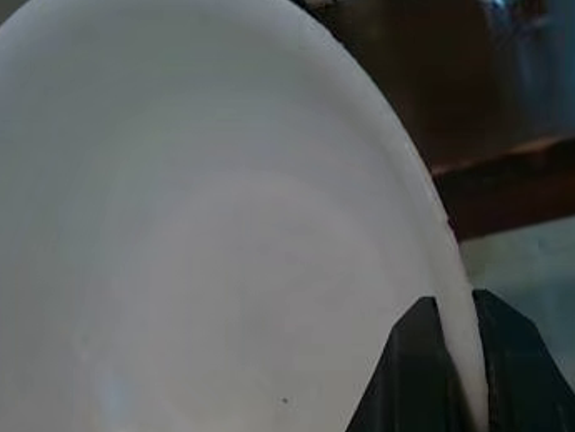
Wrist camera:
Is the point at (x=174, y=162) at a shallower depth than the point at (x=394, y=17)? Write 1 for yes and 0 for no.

1

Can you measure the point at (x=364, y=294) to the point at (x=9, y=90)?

77 mm

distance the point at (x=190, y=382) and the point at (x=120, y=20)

75 mm

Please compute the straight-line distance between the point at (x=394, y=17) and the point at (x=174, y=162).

838 mm

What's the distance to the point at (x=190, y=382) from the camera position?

149 mm

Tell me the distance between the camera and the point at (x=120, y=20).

121 mm

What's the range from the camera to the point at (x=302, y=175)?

125 mm

